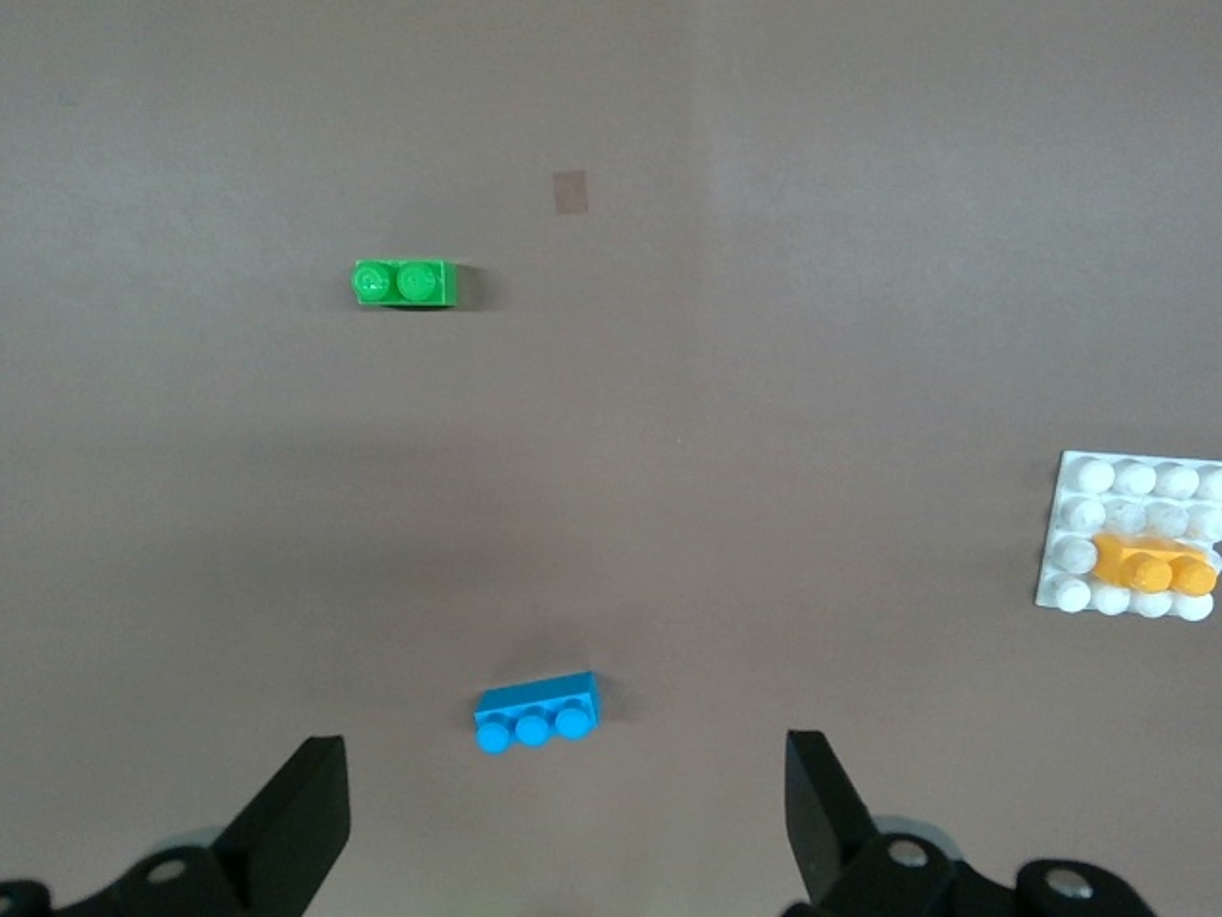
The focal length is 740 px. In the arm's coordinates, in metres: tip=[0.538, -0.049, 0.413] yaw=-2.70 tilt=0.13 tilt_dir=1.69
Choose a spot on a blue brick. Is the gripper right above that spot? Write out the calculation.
Blue brick: at (537, 709)
Spot straight below the gripper: (625, 434)
Error right in the image ≈ -0.071 m
Error up in the image ≈ -0.212 m
Image right, in the arm's axes = (cos(yaw), sin(yaw)) = (cos(-2.70), sin(-2.70)) = (-0.904, -0.427)
Image up, in the arm's axes = (-sin(yaw), cos(yaw)) = (0.427, -0.904)
Move = error right * image right + error up * image up = -0.071 * (-0.904, -0.427) + (-0.212) * (0.427, -0.904) = (-0.026, 0.222) m
Goal = tip + move = (0.538, -0.049) + (-0.026, 0.222) = (0.512, 0.173) m
Distance to move = sqrt((-0.026)^2 + 0.222^2) = 0.224 m
Lined up (within 0.02 m)? 0.224 >= 0.02, so no
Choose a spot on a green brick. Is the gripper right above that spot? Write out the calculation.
Green brick: at (405, 285)
Spot straight below the gripper: (625, 434)
Error right in the image ≈ -0.147 m
Error up in the image ≈ 0.114 m
Image right, in the arm's axes = (cos(yaw), sin(yaw)) = (cos(-2.70), sin(-2.70)) = (-0.904, -0.427)
Image up, in the arm's axes = (-sin(yaw), cos(yaw)) = (0.427, -0.904)
Move = error right * image right + error up * image up = -0.147 * (-0.904, -0.427) + 0.114 * (0.427, -0.904) = (0.182, -0.040) m
Goal = tip + move = (0.538, -0.049) + (0.182, -0.040) = (0.720, -0.089) m
Distance to move = sqrt(0.182^2 + (-0.040)^2) = 0.186 m
Lined up (within 0.02 m)? 0.186 >= 0.02, so no
